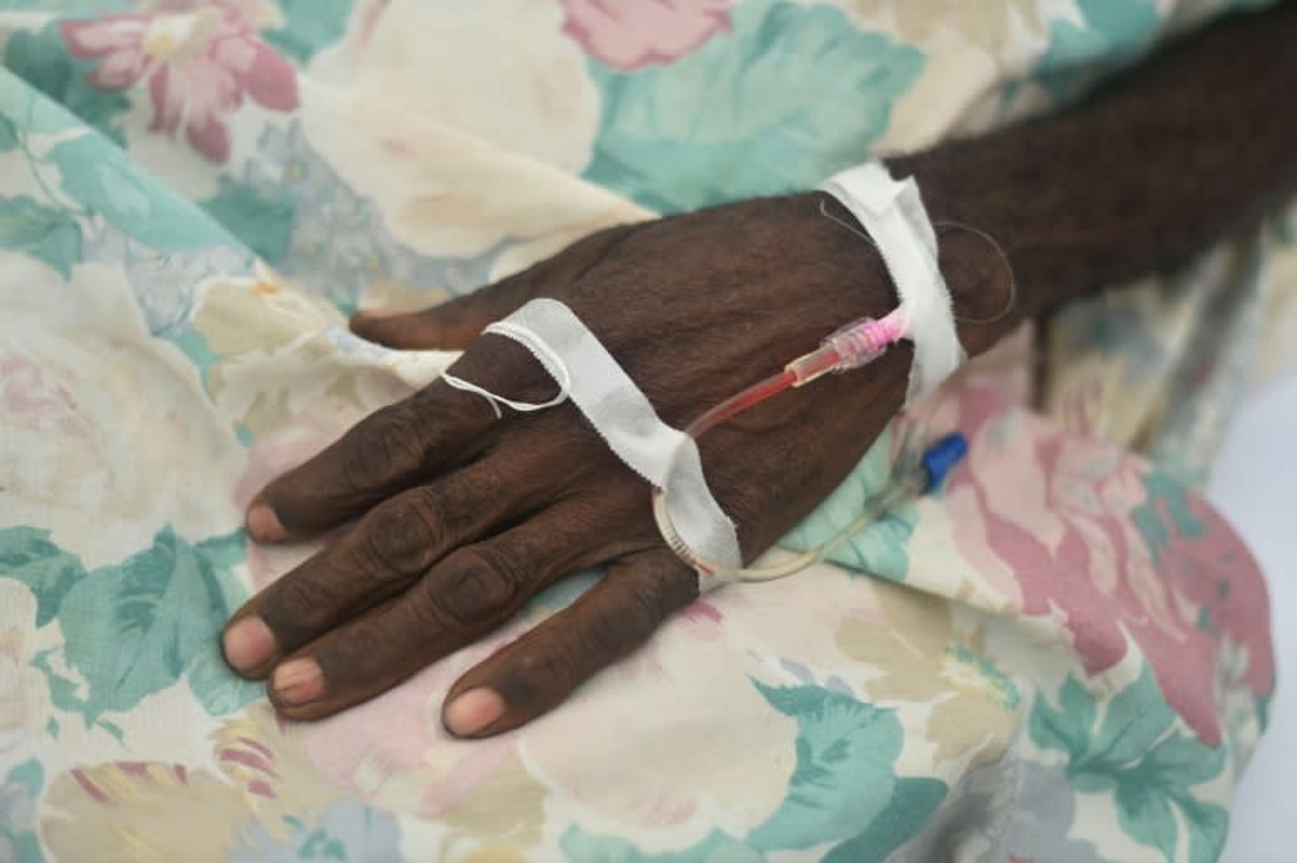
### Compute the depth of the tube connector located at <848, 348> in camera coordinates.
about 15.7 inches

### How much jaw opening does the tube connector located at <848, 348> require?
about 0.4 inches

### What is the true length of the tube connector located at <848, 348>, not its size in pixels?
about 1.1 inches

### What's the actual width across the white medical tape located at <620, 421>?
about 0.5 inches

